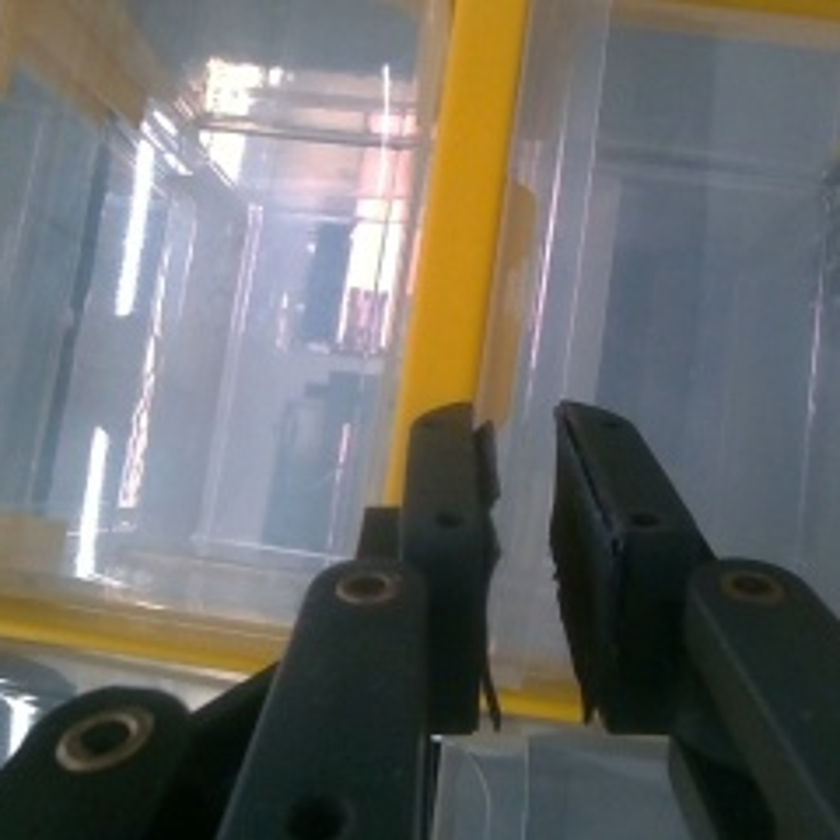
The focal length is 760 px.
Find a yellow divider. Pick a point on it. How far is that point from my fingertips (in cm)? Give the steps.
Where the fingertips would meet: at (509, 470), depth ≈ 11.4 cm
Yellow divider: at (456, 180), depth ≈ 10.0 cm
Ahead = object depth − fingertip depth = 10.0 − 11.4 = -1.4 cm
Right of the fingertips ≈ -0.8 cm
Down from the fingertips ≈ -3.9 cm
Total distance = √(ahead² + right² + down²) = √((-1.4)² + (-0.8)² + (-3.9)²) = 4.2 cm
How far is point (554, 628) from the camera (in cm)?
9.8
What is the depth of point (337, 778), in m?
0.048
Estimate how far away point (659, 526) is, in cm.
7.4
